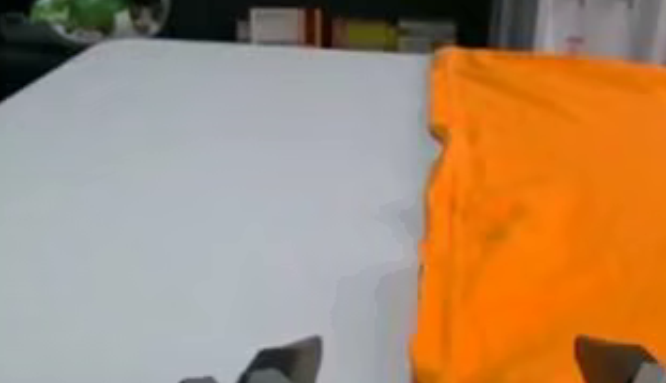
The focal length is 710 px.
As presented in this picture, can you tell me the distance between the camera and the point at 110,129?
462 mm

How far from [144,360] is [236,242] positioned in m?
0.09

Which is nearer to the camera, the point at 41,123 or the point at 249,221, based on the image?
the point at 249,221

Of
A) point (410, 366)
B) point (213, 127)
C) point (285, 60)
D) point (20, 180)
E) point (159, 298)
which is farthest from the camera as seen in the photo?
point (285, 60)

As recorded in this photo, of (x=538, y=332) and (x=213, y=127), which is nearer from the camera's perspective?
(x=538, y=332)

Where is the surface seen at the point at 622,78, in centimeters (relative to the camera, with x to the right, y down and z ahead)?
(23.4, -9.2, 54.7)

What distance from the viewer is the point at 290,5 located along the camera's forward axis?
6.020 ft

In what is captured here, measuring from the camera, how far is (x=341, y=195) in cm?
37.8

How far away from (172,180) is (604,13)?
1298 mm

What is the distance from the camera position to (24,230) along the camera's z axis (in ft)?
1.15

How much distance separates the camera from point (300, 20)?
1761mm

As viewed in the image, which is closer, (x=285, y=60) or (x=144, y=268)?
(x=144, y=268)

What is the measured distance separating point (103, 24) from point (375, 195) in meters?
1.45

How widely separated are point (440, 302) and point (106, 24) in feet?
5.08

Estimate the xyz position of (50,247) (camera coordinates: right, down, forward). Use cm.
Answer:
(-12.6, 2.5, 33.5)

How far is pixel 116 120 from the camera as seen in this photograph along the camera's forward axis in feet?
1.55

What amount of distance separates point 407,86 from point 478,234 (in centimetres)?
22.8

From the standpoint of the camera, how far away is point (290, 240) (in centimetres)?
33.6

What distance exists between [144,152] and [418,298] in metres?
0.22

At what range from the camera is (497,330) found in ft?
0.88

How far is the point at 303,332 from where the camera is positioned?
27.5 centimetres

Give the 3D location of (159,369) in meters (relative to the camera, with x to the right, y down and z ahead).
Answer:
(-0.060, 0.063, 0.259)

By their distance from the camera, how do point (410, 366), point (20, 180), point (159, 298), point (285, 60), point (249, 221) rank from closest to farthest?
1. point (410, 366)
2. point (159, 298)
3. point (249, 221)
4. point (20, 180)
5. point (285, 60)
